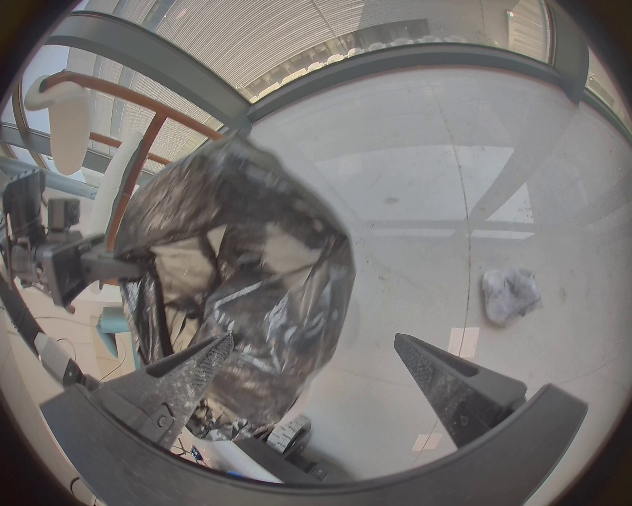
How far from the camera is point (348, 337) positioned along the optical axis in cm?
34.8

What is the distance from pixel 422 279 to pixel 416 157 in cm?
25.6

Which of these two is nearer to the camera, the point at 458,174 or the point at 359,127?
the point at 458,174

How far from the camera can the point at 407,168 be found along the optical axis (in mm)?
315

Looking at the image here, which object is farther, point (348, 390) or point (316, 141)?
point (316, 141)

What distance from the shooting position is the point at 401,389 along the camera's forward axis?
268 millimetres

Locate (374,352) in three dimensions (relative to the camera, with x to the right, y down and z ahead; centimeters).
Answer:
(12.2, 20.5, 31.3)

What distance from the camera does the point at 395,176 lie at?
0.327 m

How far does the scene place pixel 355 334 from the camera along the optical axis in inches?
13.39

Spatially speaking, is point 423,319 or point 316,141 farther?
point 316,141

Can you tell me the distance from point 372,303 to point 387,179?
0.264 metres

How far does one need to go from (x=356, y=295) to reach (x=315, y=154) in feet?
1.287

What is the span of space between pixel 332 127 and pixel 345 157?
12.8cm

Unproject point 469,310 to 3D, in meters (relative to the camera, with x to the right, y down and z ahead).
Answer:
(0.274, 0.102, 0.230)

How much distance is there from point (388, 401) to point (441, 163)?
510mm

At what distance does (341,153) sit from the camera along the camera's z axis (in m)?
0.402

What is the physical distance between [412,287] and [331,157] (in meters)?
0.367

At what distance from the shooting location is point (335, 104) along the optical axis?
0.433 m

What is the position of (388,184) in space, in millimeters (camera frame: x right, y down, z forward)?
(157, -147, 333)

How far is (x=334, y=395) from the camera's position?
0.339 meters

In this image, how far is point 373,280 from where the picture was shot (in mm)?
333
